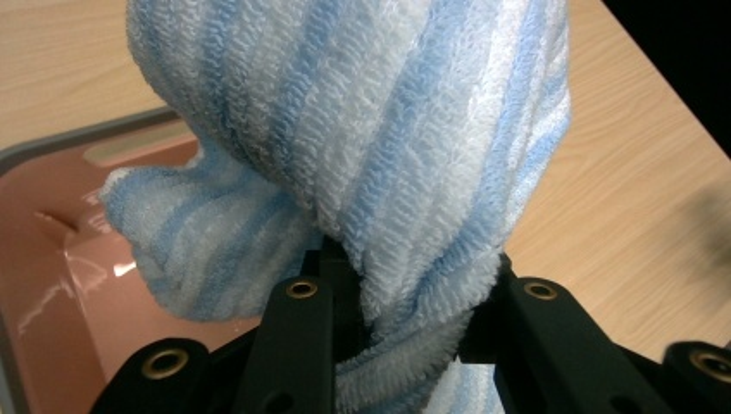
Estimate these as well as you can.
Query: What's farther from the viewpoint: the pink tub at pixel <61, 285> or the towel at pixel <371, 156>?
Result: The pink tub
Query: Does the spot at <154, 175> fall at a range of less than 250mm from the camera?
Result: Yes
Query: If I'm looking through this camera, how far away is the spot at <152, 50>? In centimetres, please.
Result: 8.1cm
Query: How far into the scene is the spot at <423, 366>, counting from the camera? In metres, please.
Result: 0.077m
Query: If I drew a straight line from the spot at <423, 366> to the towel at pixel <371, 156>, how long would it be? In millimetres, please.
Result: 44mm
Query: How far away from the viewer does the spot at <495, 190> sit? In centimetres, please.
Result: 7.2cm
